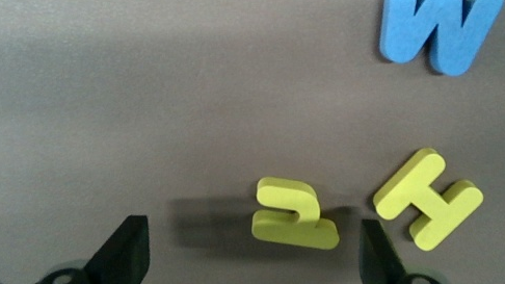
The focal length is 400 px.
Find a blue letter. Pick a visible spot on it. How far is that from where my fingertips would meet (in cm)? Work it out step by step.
Where the fingertips would meet: pixel (254, 242), depth ≈ 16.4 cm
Blue letter: pixel (459, 22), depth ≈ 13.6 cm
Forward = object depth - fingertip depth = 13.6 - 16.4 = -2.8 cm
Right of the fingertips ≈ 7.1 cm
Down from the fingertips ≈ -8.5 cm
Straight-line distance = sqrt(forward^2 + right^2 + down^2) = sqrt((-2.8)^2 + 7.1^2 + (-8.5)^2) = 11.4 cm
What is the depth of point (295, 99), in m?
0.150
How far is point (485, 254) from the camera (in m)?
0.162
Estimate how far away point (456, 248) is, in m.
0.162
